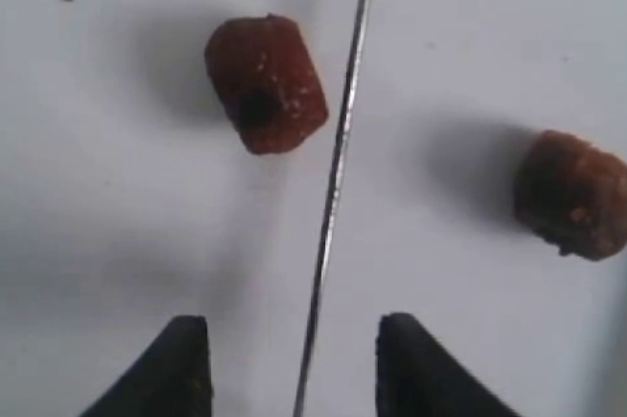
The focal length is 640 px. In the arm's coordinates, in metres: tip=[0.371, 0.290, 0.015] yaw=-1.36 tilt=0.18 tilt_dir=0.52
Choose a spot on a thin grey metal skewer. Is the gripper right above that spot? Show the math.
Thin grey metal skewer: pixel (314, 293)
Where the gripper would land: (300, 308)
Error right in the image ≈ 0.003 m
Error up in the image ≈ 0.003 m
Image right, in the arm's axes = (cos(yaw), sin(yaw)) = (cos(-1.36), sin(-1.36)) = (0.209, -0.978)
Image up, in the arm's axes = (-sin(yaw), cos(yaw)) = (0.978, 0.209)
Move = error right × image right + error up × image up = 0.003 × (0.209, -0.978) + 0.003 × (0.978, 0.209) = (0.004, -0.002) m
New position = tip + move = (0.371, 0.290) + (0.004, -0.002) = (0.375, 0.288) m
Distance to move = √(0.004² + (-0.002)²) = 0.004 m
Lined up (within 0.02 m)? 0.004 < 0.02, so yes
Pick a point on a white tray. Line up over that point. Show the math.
White tray: pixel (70, 196)
Where the gripper would land: (300, 308)
Error right in the image ≈ -0.053 m
Error up in the image ≈ 0.024 m
Image right, in the arm's axes = (cos(yaw), sin(yaw)) = (cos(-1.36), sin(-1.36)) = (0.209, -0.978)
Image up, in the arm's axes = (-sin(yaw), cos(yaw)) = (0.978, 0.209)
Move = error right × image right + error up × image up = -0.053 × (0.209, -0.978) + 0.024 × (0.978, 0.209) = (0.012, 0.057) m
New position = tip + move = (0.371, 0.290) + (0.012, 0.057) = (0.383, 0.347) m
Distance to move = √(0.012² + 0.057²) = 0.058 m
Lined up before moving (within 0.02 m)? 0.058 ≥ 0.02, so no
